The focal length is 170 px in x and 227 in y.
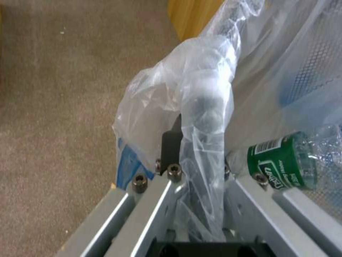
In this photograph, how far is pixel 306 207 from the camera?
74mm

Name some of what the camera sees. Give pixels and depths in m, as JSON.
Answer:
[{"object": "plastic bottle", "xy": [285, 161], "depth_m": 0.181}]

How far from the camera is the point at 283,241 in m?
0.062

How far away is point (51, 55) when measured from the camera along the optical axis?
1.887 ft

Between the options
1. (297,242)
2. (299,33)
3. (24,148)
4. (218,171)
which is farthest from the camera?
(24,148)

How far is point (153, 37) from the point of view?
30.19 inches

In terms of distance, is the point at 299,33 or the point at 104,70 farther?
the point at 104,70

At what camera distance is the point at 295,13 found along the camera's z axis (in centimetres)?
15.4

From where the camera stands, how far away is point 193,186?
98 millimetres

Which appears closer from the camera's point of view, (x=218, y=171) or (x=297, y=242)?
(x=297, y=242)

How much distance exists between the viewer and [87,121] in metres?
0.521

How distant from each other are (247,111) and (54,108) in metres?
0.524

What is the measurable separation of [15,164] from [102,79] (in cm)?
29.8

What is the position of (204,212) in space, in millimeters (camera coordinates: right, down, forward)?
(18, 34, 95)

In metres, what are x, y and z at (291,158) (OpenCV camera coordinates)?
(0.123, 0.022, 0.177)

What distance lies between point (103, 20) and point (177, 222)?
776 millimetres

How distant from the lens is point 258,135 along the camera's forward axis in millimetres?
213

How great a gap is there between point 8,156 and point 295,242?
0.574m
